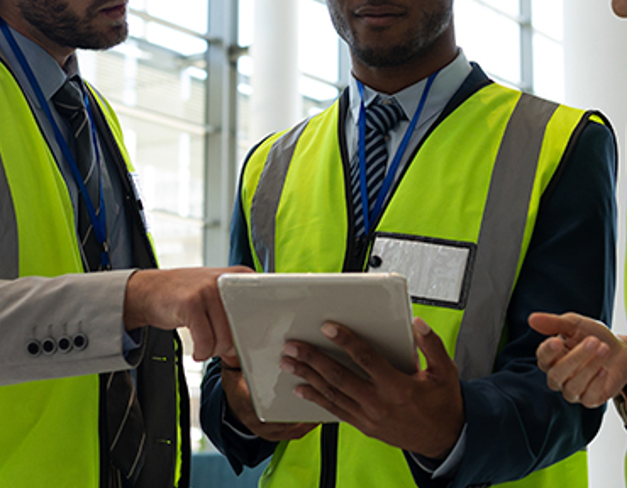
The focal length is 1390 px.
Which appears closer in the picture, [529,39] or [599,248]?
[599,248]

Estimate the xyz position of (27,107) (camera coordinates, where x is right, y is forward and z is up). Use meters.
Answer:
(-0.48, 2.39, 0.23)

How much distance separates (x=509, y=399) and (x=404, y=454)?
0.74 ft

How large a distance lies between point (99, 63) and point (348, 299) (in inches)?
519

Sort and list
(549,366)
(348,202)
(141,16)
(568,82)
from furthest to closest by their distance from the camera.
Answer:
1. (141,16)
2. (568,82)
3. (348,202)
4. (549,366)

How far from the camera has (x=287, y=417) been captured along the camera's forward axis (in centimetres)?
203

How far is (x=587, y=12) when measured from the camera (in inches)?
268

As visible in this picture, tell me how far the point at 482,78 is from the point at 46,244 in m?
0.80

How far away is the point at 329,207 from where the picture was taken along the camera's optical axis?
2.30 meters

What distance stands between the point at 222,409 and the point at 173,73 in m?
13.2

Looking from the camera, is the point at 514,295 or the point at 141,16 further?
the point at 141,16

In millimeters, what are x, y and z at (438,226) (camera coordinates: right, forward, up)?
(197, 2190, 28)

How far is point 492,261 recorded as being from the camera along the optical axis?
7.11 feet

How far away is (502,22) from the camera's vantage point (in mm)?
19618

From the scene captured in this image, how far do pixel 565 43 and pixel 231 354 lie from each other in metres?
5.04

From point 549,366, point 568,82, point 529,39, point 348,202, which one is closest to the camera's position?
point 549,366

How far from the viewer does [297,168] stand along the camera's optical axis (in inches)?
95.3

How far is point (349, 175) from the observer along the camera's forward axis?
234cm

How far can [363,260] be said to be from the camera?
88.4 inches

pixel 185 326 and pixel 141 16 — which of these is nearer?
pixel 185 326

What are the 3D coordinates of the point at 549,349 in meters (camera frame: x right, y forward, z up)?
(0.33, 1.92, -0.15)

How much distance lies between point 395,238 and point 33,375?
594 millimetres

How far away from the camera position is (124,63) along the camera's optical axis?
14.7 m
